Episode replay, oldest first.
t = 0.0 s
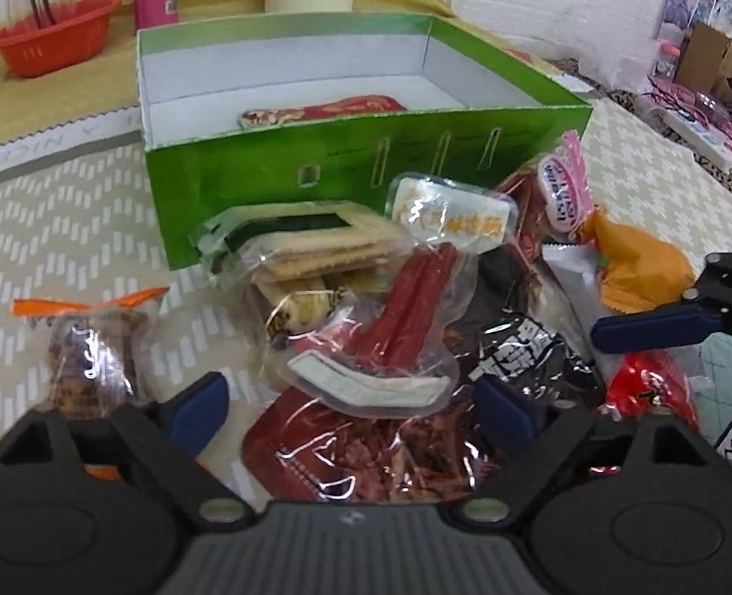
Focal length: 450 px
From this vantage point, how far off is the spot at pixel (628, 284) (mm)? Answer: The camera sees the spot at pixel (628, 284) at a depth of 180 millimetres.
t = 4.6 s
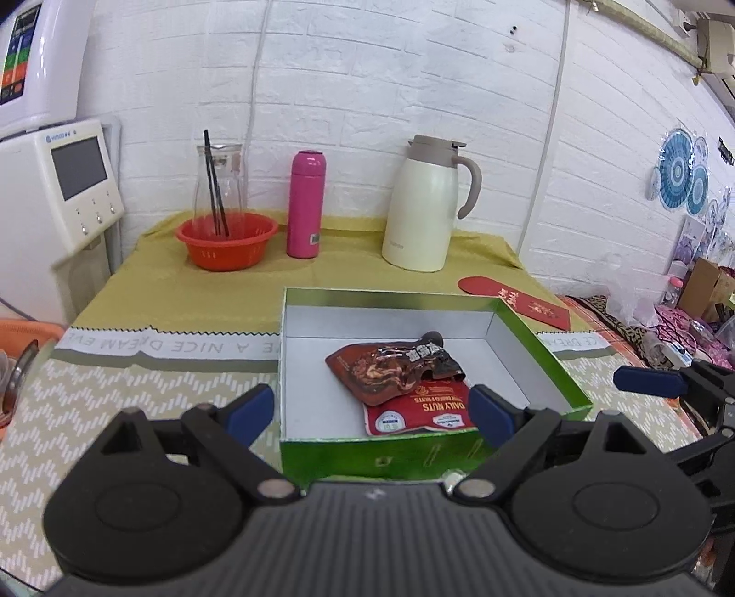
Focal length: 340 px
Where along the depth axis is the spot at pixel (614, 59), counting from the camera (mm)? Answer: The spot at pixel (614, 59) sits 592 millimetres from the camera.
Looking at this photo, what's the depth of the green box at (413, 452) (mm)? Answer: The green box at (413, 452) sits 231 millimetres from the camera.
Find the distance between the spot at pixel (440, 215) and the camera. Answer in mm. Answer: The estimated depth of the spot at pixel (440, 215) from the camera is 620 millimetres.
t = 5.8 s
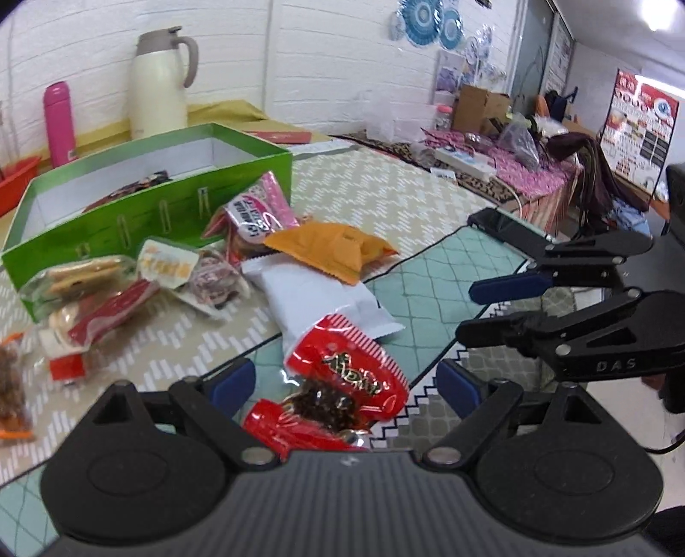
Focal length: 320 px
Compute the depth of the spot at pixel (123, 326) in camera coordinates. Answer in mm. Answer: As far as I can tell, the spot at pixel (123, 326) is 183 millimetres from the camera.
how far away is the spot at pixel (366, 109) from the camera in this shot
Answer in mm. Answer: The distance between the lens and the spot at pixel (366, 109) is 1000 millimetres.
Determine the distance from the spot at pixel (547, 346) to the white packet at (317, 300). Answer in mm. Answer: Straight-line distance, the spot at pixel (547, 346) to the white packet at (317, 300): 132 millimetres.
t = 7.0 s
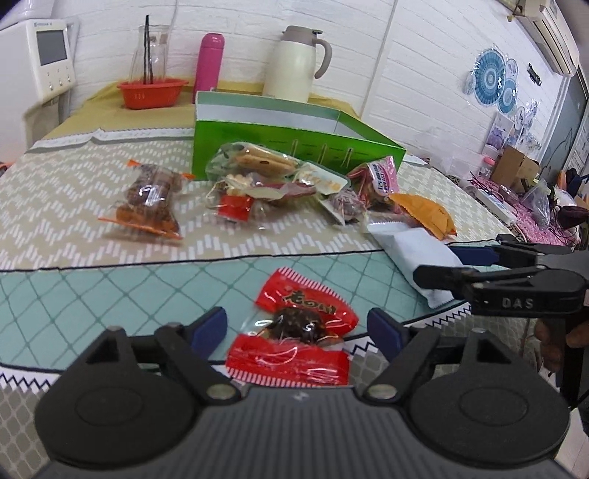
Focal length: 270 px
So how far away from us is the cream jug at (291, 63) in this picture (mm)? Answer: The camera sees the cream jug at (291, 63) at a depth of 606 millimetres.
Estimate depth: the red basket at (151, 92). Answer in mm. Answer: The z-distance from the camera to the red basket at (151, 92) is 472 millimetres.
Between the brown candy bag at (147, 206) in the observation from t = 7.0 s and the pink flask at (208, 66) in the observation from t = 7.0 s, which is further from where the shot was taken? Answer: For the pink flask at (208, 66) in the observation from t = 7.0 s versus the brown candy bag at (147, 206) in the observation from t = 7.0 s, the deeper object is the pink flask.
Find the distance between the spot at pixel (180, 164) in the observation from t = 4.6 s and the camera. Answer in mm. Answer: The spot at pixel (180, 164) in the observation from t = 4.6 s is at a depth of 563 millimetres.
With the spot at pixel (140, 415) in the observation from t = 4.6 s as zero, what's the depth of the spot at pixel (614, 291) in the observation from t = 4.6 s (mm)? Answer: The spot at pixel (614, 291) in the observation from t = 4.6 s is farther from the camera than the spot at pixel (140, 415) in the observation from t = 4.6 s by 790 millimetres.
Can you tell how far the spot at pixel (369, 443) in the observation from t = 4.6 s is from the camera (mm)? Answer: The picture puts the spot at pixel (369, 443) in the observation from t = 4.6 s at a depth of 215 millimetres.
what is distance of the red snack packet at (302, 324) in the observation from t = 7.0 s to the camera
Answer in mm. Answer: The depth of the red snack packet at (302, 324) in the observation from t = 7.0 s is 155 millimetres.
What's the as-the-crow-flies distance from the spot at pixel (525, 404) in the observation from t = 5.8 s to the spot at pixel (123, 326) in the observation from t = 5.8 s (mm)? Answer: The vector from the spot at pixel (525, 404) in the observation from t = 5.8 s to the spot at pixel (123, 326) in the observation from t = 5.8 s has a length of 238 millimetres.
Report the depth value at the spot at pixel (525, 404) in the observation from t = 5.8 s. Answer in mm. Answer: The spot at pixel (525, 404) in the observation from t = 5.8 s appears at a camera distance of 85 millimetres.
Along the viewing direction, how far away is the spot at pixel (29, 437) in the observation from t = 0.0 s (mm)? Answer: The estimated depth of the spot at pixel (29, 437) in the observation from t = 0.0 s from the camera is 72 millimetres.
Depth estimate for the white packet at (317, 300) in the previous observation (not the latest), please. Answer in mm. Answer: The white packet at (317, 300) in the previous observation (not the latest) has a depth from the camera of 193 millimetres.
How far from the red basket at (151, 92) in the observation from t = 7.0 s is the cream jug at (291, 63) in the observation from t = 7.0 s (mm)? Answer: The cream jug at (291, 63) in the observation from t = 7.0 s and the red basket at (151, 92) in the observation from t = 7.0 s are 361 millimetres apart.
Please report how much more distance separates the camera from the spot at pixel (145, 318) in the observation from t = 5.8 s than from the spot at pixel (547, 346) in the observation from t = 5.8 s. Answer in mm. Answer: Measured from the camera, the spot at pixel (145, 318) in the observation from t = 5.8 s sits behind the spot at pixel (547, 346) in the observation from t = 5.8 s by 62 millimetres.
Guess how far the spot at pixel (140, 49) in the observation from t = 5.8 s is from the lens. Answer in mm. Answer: The distance between the lens and the spot at pixel (140, 49) in the observation from t = 5.8 s is 393 millimetres.
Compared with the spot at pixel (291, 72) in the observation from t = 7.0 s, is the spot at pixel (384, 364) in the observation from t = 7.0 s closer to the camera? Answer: yes
